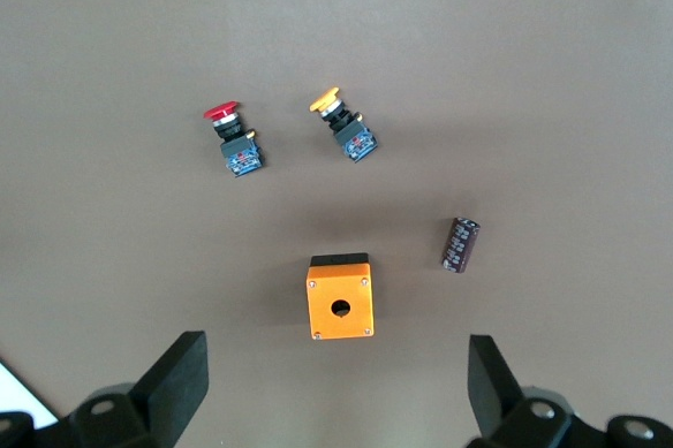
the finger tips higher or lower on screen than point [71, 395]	Higher.
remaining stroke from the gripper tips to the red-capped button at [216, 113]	32.3 cm.
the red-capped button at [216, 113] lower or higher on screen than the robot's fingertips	Higher.
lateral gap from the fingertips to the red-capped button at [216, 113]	Left: 15.1 cm.
